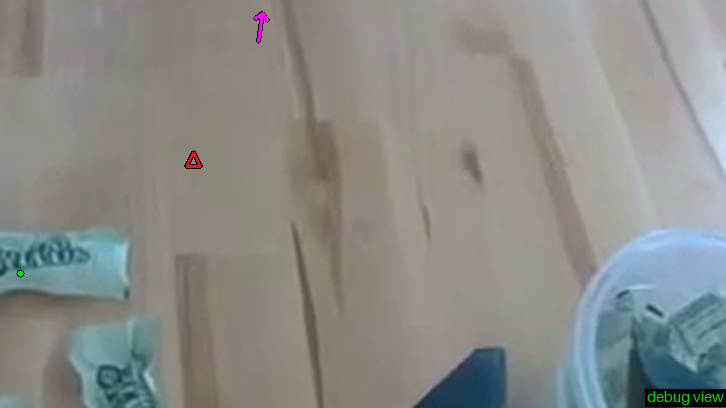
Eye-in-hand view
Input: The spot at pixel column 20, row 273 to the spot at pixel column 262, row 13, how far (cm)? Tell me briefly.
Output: It's about 16.5 cm.
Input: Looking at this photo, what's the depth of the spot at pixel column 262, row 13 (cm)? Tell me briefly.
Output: The camera is 38.5 cm from the spot at pixel column 262, row 13.
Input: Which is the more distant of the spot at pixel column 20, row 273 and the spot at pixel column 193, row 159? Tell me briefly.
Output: That would be the spot at pixel column 193, row 159.
